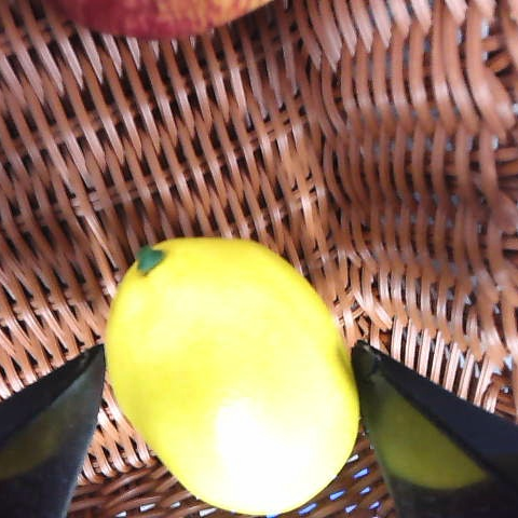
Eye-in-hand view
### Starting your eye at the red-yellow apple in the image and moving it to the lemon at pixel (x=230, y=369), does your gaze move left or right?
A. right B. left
A

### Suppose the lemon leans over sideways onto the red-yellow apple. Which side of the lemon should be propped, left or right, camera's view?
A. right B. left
B

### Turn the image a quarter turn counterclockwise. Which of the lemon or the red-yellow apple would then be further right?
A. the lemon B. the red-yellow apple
A

